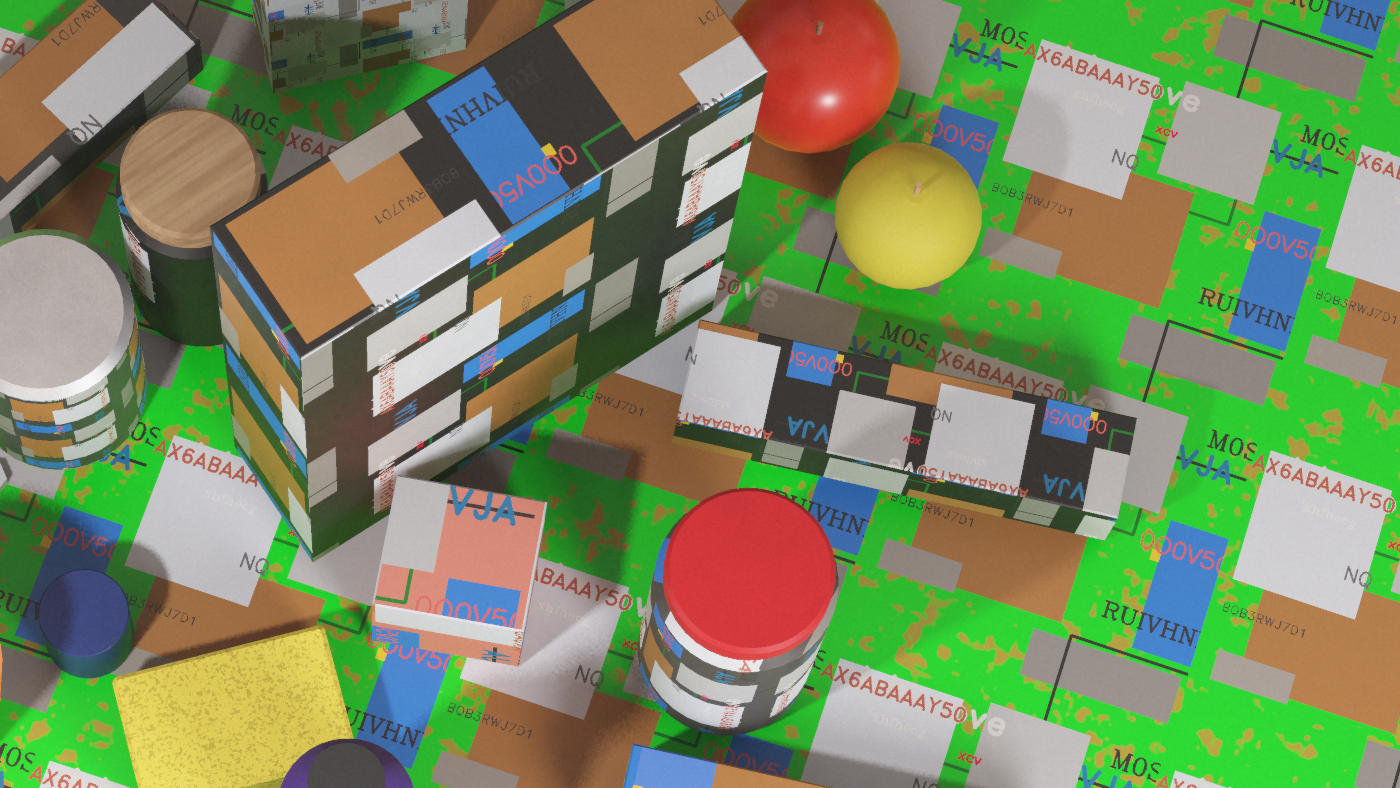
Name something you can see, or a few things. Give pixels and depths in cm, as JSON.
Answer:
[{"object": "cylinder", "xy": [86, 623], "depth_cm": 181.6}, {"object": "jar", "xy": [737, 611], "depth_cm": 173.0}]

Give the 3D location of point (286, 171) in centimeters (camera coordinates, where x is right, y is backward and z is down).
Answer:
(-18.2, -192.3, -9.8)

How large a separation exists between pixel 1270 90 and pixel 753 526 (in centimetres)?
37.7

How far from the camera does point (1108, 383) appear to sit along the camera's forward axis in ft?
6.30

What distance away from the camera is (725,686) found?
177.1 cm

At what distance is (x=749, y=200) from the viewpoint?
1.93 metres

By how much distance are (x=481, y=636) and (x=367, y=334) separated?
24.3 centimetres

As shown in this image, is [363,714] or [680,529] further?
[363,714]

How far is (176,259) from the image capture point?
5.838 feet

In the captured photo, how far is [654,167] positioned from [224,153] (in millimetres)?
208

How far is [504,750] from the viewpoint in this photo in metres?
1.85

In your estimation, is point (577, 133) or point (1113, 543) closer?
point (577, 133)

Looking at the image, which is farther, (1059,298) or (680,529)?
(1059,298)

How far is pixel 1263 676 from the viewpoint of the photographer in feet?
6.19

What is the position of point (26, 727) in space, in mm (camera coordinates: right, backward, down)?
(-284, -1842, 141)

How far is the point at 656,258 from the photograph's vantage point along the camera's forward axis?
178.0 centimetres

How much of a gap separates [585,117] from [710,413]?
0.27 meters

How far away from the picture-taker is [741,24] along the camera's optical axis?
1.90 meters
